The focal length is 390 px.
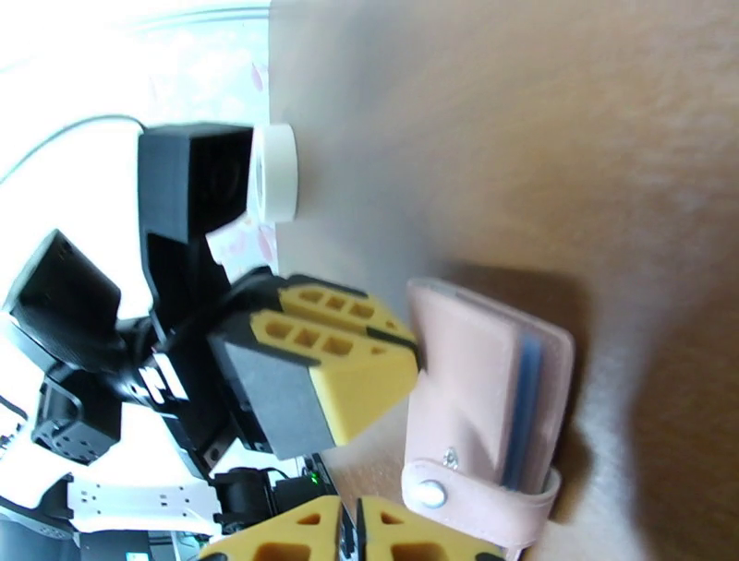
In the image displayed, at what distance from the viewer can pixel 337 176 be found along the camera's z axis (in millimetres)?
264

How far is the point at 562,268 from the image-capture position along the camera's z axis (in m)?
0.090

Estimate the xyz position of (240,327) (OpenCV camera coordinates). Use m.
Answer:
(-0.046, 0.008, 0.140)

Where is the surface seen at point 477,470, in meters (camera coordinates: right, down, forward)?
(0.035, 0.051, 0.110)

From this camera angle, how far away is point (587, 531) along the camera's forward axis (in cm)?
8.2

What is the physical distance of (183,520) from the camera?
341 mm

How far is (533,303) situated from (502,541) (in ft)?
0.233

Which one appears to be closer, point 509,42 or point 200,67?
point 509,42

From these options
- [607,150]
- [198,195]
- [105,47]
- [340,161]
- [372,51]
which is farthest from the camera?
[105,47]

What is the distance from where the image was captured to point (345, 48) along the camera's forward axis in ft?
0.680

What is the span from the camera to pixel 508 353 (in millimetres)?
94

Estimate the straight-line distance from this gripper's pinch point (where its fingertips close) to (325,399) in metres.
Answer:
0.046

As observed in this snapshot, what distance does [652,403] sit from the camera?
0.214ft

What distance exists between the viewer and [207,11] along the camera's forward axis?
497 millimetres

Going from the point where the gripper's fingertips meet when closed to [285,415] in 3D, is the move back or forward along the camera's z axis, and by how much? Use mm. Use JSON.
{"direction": "forward", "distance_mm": 50}

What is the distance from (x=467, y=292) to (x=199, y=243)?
4.48 inches

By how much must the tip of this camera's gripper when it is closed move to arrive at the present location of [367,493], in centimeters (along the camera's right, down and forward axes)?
(0.1, 11.8, 23.0)

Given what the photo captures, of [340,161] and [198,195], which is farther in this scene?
[340,161]

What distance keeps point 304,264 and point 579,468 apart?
36.2 cm

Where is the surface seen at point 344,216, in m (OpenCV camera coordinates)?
(-0.013, -0.062, 0.264)

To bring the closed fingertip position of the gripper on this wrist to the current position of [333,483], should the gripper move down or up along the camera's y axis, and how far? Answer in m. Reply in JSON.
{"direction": "down", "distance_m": 0.183}

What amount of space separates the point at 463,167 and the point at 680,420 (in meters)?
0.103

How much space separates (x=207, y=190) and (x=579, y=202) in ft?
0.404

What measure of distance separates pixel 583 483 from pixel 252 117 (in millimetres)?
698

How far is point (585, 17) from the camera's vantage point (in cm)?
5.8

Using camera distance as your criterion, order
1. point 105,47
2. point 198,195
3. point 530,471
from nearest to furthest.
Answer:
point 530,471 < point 198,195 < point 105,47

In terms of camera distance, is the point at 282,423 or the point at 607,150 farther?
the point at 282,423
